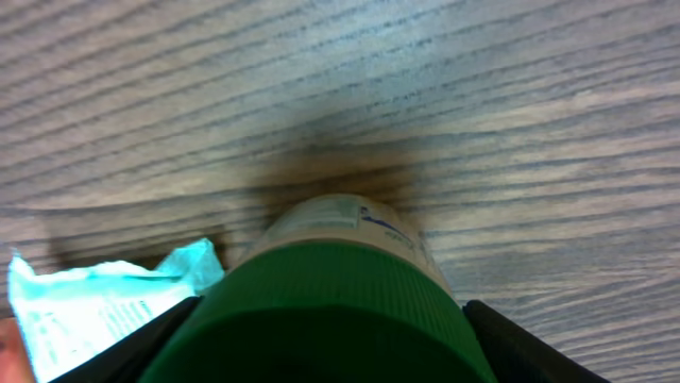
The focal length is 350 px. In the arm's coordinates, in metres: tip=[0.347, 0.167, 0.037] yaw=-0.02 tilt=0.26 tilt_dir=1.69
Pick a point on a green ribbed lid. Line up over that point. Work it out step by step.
Green ribbed lid: at (326, 313)
Where the gripper would land: (341, 261)
Error right in the image ≈ 0.001 m
Error up in the image ≈ 0.021 m, ignoring height (the point only appears below the landing spot because of the viewpoint)
Image right, in the arm's axes = (cos(yaw), sin(yaw)) = (cos(-0.02), sin(-0.02)) = (1.000, -0.020)
Image up, in the arm's axes = (-sin(yaw), cos(yaw)) = (0.020, 1.000)
Move = error right * image right + error up * image up = 0.001 * (1.000, -0.020) + 0.021 * (0.020, 1.000) = (0.001, 0.021) m
Goal = tip + move = (0.347, 0.167) + (0.001, 0.021) = (0.348, 0.188) m
Distance to move = sqrt(0.001^2 + 0.021^2) = 0.021 m
Lined up before the move (within 0.02 m)? 0.021 >= 0.02, so no
